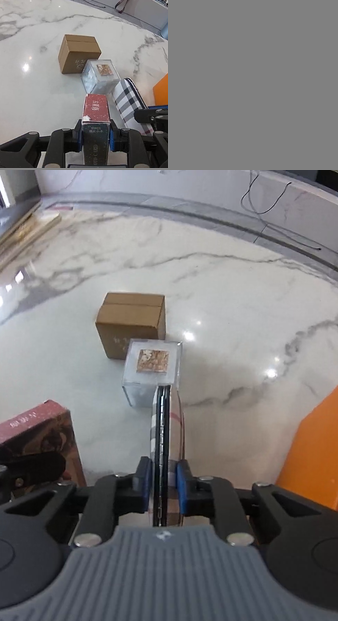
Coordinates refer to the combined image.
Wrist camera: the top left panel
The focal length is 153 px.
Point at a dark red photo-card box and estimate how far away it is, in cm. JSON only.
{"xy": [96, 112], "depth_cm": 12.9}
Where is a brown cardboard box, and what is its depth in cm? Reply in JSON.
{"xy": [78, 53], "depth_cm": 23.9}
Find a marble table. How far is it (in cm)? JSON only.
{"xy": [4, 77], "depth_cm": 22.2}
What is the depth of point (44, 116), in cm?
21.6
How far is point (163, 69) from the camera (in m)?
0.42
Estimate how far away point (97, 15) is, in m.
0.46
